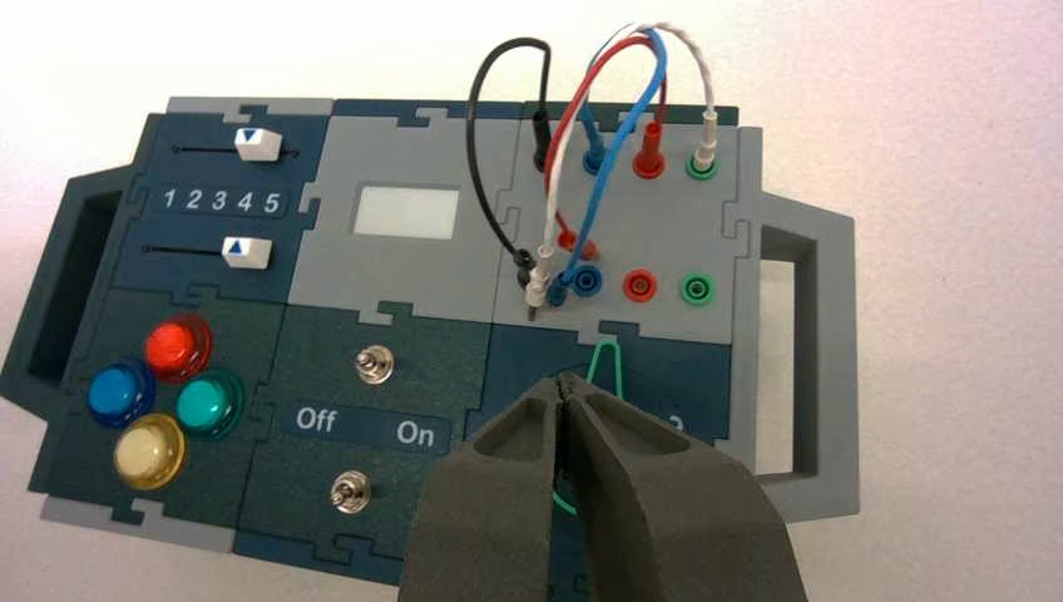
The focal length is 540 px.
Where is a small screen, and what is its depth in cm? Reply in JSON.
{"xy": [406, 211], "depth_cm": 25.4}
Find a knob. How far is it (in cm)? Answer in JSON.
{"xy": [606, 360], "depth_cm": 22.0}
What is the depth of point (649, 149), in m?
0.220
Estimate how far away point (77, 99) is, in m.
0.369
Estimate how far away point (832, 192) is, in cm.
31.1
